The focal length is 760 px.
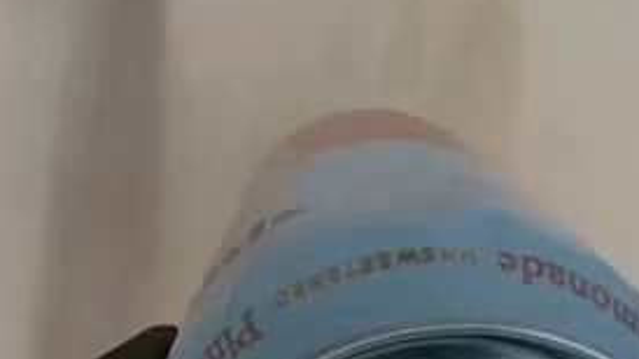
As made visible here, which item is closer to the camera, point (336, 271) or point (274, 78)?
point (336, 271)

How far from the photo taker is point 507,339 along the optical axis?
0.072 m

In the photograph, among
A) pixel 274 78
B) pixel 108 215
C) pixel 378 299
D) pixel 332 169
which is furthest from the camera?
pixel 108 215

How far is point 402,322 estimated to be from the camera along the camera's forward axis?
0.229 ft

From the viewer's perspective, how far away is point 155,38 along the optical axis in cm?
25.2

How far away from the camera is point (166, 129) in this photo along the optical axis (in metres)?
0.211

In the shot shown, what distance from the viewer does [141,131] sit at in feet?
0.829

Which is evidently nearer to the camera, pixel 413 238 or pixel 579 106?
pixel 413 238

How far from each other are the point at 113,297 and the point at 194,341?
18.3 cm

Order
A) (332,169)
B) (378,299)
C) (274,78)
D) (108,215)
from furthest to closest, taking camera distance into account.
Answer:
(108,215) > (274,78) > (332,169) > (378,299)

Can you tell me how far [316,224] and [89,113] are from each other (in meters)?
0.181

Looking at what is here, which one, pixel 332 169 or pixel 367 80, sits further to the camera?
pixel 367 80

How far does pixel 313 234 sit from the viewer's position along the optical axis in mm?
85

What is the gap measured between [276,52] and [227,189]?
0.040 meters

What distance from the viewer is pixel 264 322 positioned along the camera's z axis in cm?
7.5

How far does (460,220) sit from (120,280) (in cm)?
19.3

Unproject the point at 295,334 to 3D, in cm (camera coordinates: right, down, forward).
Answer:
(-0.2, 1.5, 7.3)

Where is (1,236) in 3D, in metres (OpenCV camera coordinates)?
(-0.103, 0.019, 0.248)

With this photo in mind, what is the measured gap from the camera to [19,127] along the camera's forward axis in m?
0.247

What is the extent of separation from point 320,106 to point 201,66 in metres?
0.034

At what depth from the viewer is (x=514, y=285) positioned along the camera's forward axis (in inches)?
2.90

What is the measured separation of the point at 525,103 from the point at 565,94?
0.013 metres

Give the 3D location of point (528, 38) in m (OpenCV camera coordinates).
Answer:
(0.061, -0.041, 0.221)
